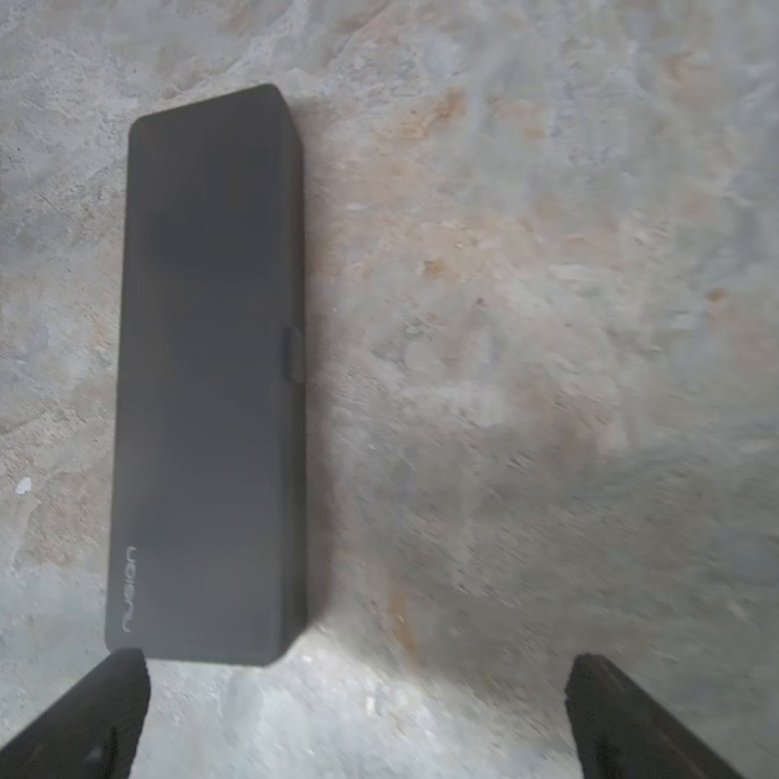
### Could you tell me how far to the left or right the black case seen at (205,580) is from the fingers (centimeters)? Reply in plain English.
5.4 cm left, approximately.

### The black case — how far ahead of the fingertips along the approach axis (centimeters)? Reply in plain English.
Close to 5.0 cm.

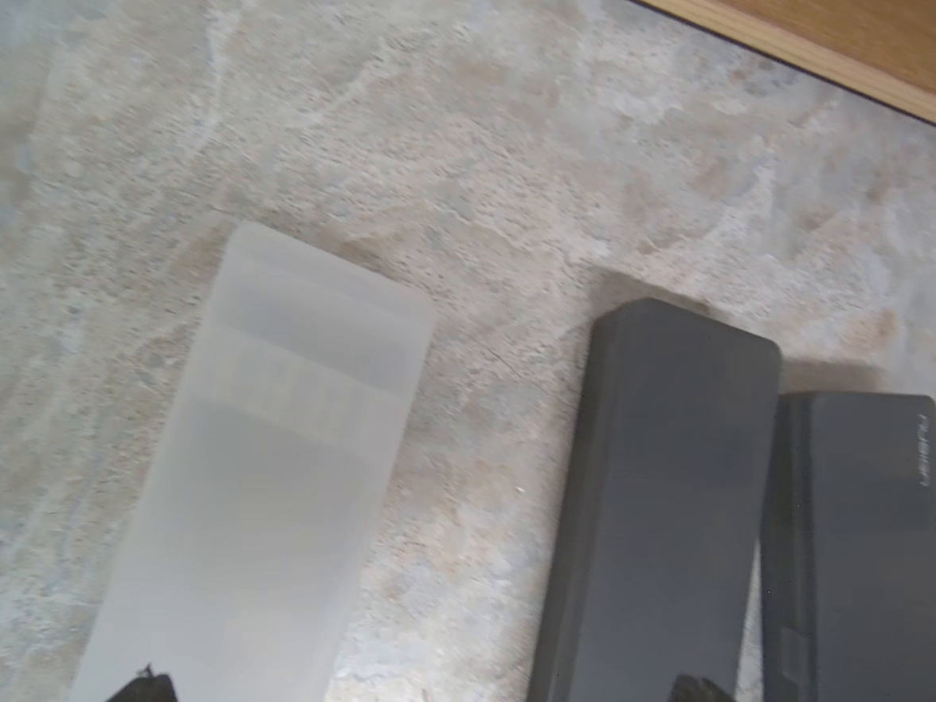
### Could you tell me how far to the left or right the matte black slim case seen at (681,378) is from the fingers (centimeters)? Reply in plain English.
8.9 cm right, approximately.

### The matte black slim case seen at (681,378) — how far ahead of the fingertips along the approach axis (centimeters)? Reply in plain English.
Close to 10.8 cm.

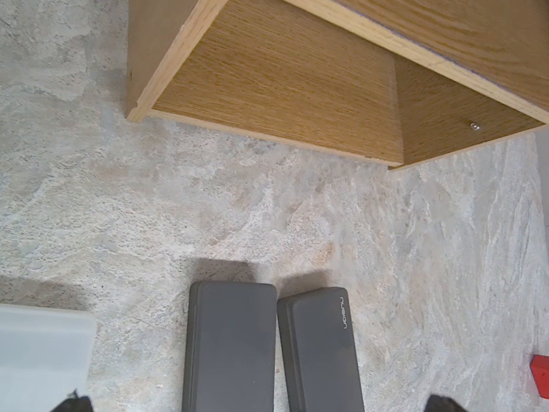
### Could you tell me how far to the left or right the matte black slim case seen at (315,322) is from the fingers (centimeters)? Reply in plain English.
4.4 cm right, approximately.

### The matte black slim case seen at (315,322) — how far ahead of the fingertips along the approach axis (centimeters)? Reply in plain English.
Close to 16.8 cm.

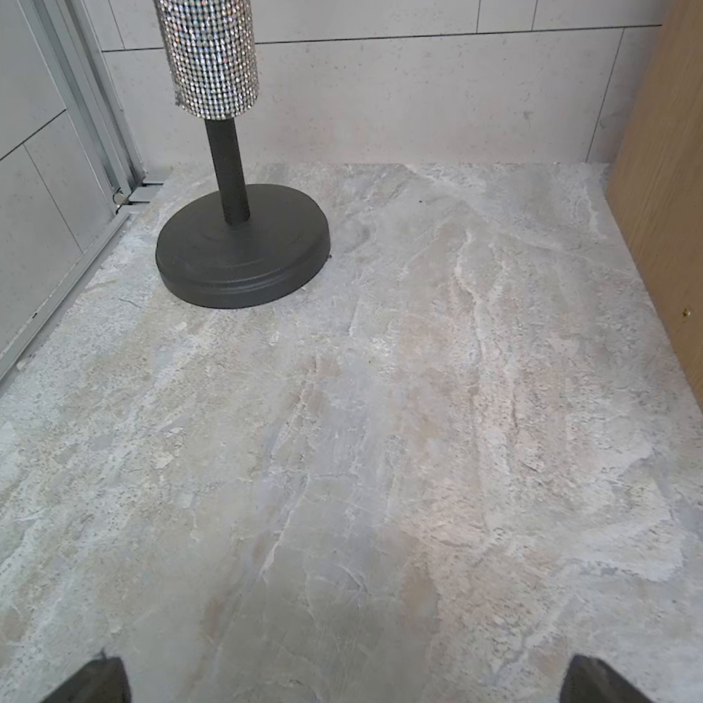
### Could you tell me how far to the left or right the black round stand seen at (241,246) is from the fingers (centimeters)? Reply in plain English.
6.8 cm left, approximately.

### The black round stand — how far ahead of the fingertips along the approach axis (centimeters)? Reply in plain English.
Close to 23.7 cm.

